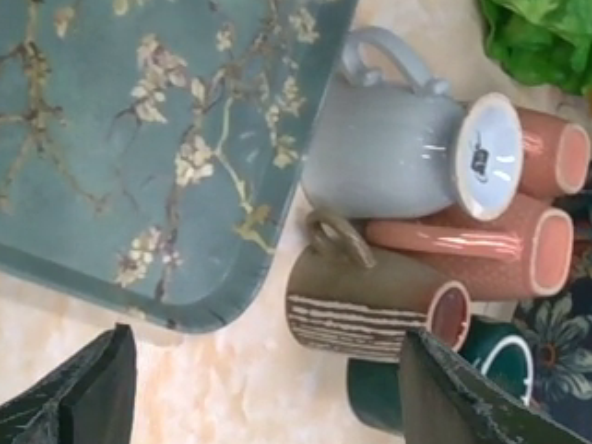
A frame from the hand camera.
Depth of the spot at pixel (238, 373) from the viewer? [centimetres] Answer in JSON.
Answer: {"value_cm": 42.7}
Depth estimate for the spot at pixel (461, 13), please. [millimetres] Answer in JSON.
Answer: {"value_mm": 547}
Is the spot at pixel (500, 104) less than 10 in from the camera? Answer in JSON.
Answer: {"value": false}
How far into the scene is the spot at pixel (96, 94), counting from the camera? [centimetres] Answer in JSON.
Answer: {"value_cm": 33.8}
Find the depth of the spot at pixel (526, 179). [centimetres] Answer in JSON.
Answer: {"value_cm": 49.9}
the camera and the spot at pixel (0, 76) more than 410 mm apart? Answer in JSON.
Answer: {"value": false}
